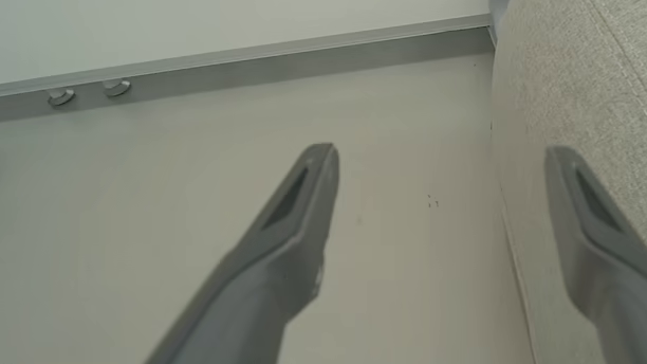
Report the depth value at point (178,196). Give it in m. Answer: The distance between the lens and point (178,196) is 0.656 metres.
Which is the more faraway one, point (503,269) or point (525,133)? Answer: Of the pair point (503,269) and point (525,133), the one farther out is point (503,269).
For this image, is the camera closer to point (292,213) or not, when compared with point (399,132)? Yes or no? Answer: Yes.
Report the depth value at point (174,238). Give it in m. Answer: Point (174,238) is at a depth of 0.615 metres.
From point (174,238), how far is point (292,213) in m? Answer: Point (292,213) lies at a distance from point (174,238) of about 0.541 metres.
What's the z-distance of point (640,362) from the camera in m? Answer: The depth of point (640,362) is 0.064 metres.
